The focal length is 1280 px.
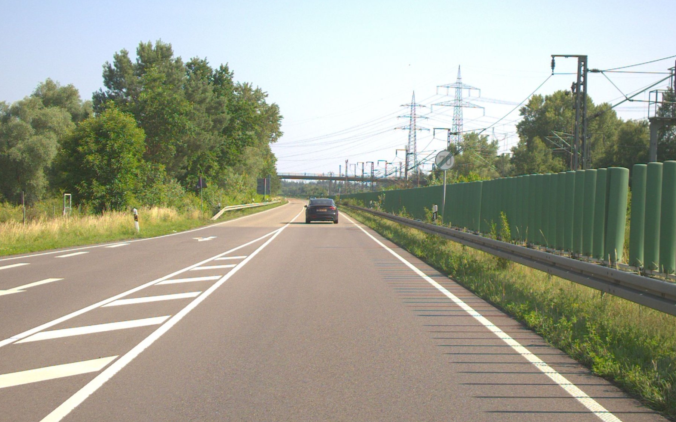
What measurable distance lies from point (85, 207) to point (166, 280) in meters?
31.4

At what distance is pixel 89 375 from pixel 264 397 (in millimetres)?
1905

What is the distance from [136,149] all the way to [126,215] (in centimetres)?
622

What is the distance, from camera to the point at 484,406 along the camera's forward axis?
9316 mm

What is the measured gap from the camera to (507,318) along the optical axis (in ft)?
52.4

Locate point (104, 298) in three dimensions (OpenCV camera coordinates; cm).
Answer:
(-337, 125, 1848)

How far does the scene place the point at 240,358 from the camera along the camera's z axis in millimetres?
11947

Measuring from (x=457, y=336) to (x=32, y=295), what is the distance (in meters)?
7.61

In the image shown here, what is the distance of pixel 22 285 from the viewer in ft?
68.8

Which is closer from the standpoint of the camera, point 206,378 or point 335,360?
point 206,378

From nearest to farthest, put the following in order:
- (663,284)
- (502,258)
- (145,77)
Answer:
(663,284) → (502,258) → (145,77)

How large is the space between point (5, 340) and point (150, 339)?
1.48 metres

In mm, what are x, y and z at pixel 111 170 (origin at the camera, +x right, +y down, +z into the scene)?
(-10306, -1839, 58424)

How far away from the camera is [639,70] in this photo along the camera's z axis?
198 feet

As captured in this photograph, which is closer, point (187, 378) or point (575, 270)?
point (187, 378)

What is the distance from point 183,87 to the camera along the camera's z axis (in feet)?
254

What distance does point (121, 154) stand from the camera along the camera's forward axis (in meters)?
59.3

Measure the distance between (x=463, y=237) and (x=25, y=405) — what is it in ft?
78.1

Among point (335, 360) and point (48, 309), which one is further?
point (48, 309)

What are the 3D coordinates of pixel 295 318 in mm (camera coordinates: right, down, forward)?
(-521, 1308, 15597)

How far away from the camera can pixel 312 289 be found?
66.7 ft

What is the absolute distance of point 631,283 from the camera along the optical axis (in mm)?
14462

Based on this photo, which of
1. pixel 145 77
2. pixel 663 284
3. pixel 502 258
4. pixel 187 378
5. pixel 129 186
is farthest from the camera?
pixel 145 77
